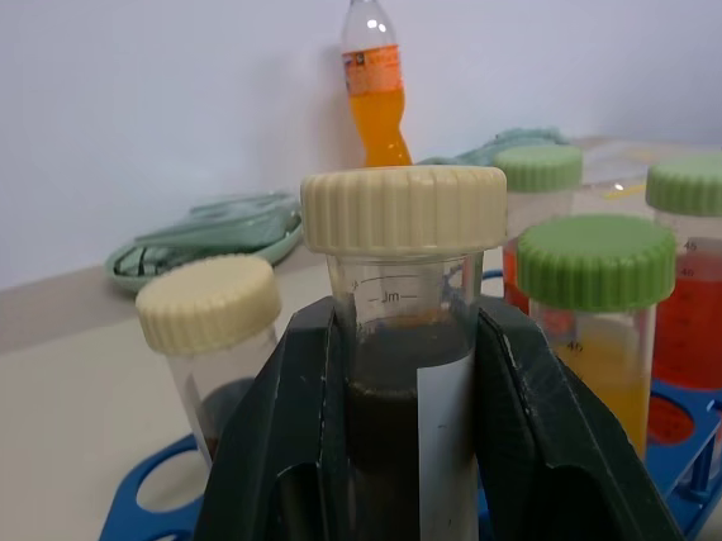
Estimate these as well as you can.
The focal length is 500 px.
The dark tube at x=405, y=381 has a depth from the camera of three inches.
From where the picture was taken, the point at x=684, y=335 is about seven inches away.
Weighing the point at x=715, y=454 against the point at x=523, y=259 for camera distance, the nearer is the point at x=523, y=259.
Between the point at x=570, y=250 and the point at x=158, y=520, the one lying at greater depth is the point at x=158, y=520.
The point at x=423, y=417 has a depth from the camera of three inches.
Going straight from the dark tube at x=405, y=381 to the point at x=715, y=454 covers six inches.
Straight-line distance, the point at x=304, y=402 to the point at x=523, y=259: three inches.
